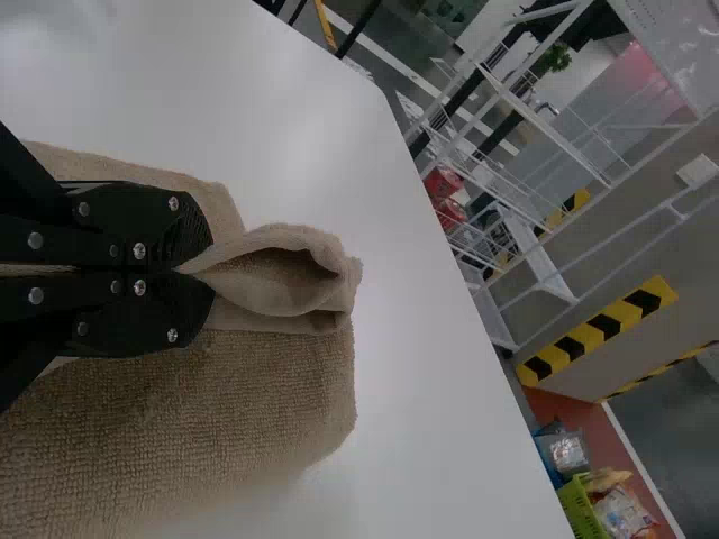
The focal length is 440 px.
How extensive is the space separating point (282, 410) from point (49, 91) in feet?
1.01

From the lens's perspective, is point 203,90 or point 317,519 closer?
point 317,519

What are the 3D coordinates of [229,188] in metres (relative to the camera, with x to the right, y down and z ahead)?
(-0.121, -0.071, 0.396)

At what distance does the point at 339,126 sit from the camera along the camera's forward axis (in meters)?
0.65

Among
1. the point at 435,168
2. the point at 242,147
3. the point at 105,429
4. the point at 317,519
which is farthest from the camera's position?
the point at 435,168

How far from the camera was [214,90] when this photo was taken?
0.49 metres

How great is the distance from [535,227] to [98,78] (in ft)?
7.58

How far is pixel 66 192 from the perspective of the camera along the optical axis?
0.12 meters

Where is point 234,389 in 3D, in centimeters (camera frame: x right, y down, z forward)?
(-6.7, 6.3, 22.7)

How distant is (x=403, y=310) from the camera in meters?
0.43

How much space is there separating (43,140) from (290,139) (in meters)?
0.27

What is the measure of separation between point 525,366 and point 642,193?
0.98 meters

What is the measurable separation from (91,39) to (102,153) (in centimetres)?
16.7

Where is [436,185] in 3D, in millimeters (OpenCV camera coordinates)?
(264, -299, 1628)

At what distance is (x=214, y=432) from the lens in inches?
8.30

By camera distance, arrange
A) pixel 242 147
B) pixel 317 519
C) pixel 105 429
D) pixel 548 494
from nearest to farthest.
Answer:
pixel 105 429
pixel 317 519
pixel 548 494
pixel 242 147

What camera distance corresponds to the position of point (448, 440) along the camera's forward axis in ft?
1.15

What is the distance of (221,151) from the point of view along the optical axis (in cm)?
42.7

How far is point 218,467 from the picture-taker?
208 mm

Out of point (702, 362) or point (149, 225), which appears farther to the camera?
point (702, 362)

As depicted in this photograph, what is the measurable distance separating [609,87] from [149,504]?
2669 millimetres

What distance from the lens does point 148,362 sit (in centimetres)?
21.3
